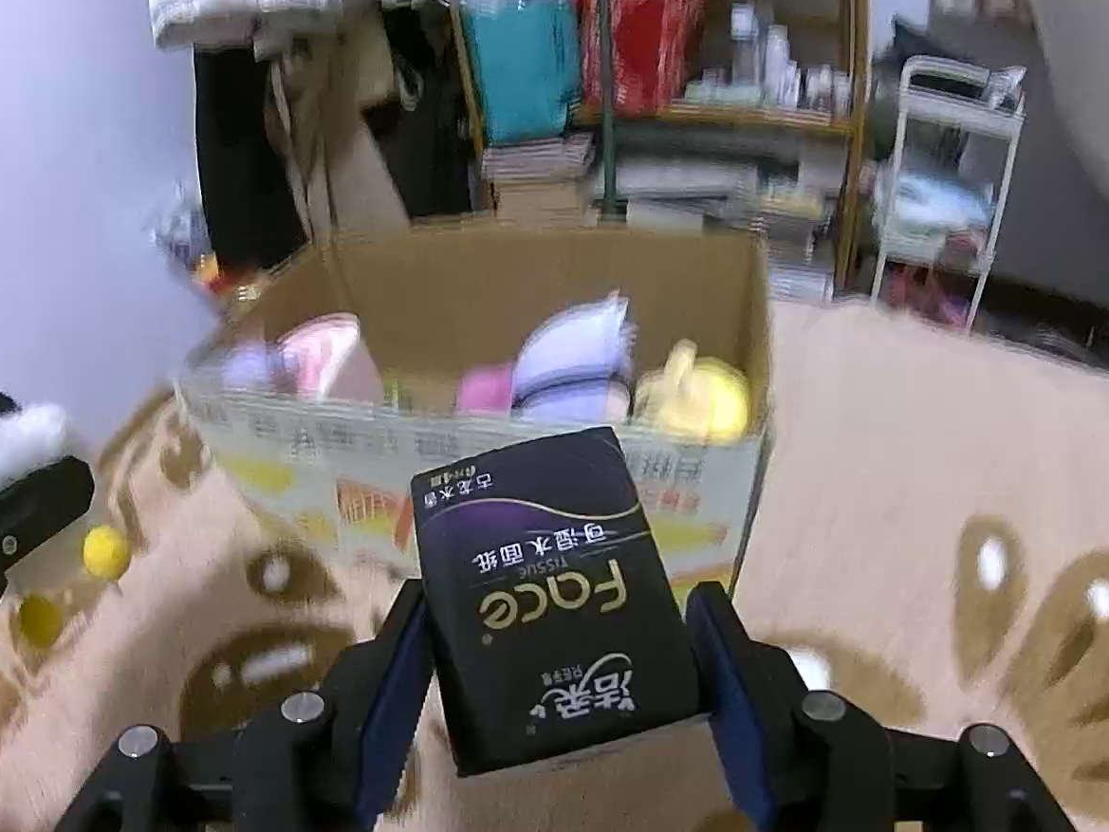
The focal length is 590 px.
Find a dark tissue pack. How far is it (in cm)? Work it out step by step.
Pixel: (563, 635)
Endpoints: (434, 626), (663, 568)
Apparent size = sqrt((663 - 434)^2 + (626 - 568)^2) = 236 px
Physical size: about 4.3 cm
Distance from the camera = focal length * physical size / apparent size = 590 * 4.3 / 236 = 10.8 cm
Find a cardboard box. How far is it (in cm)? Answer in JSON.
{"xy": [447, 296], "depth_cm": 33.3}
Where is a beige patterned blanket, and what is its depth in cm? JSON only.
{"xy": [1047, 549], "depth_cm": 22.8}
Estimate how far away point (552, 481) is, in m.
0.117
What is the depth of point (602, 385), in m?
0.229
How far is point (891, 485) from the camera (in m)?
0.277
